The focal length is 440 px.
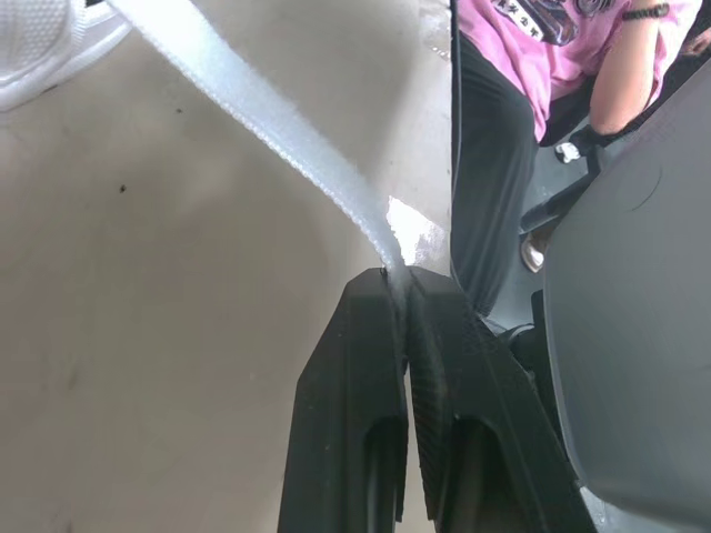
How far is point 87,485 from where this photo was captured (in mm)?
77

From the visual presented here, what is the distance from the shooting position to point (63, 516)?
73mm

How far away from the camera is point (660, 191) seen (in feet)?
0.528

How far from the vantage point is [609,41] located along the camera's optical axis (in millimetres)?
824

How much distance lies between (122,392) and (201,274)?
3.3 centimetres

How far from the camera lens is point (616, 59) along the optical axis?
2.626 feet

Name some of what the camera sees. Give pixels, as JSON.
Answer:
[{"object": "strap", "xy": [256, 110]}]

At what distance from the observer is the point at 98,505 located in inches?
3.01

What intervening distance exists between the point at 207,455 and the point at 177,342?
0.025m

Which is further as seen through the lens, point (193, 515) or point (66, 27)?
point (66, 27)

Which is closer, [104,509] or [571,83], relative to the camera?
[104,509]

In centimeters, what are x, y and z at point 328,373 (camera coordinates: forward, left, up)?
(6.6, 0.4, -1.7)

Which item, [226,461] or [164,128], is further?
[164,128]

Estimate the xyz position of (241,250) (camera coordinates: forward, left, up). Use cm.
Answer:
(12.0, 3.2, 0.3)

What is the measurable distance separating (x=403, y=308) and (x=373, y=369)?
22 millimetres

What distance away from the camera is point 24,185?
0.317 feet

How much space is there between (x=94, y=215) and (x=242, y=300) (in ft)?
0.130

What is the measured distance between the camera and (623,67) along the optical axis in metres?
0.796
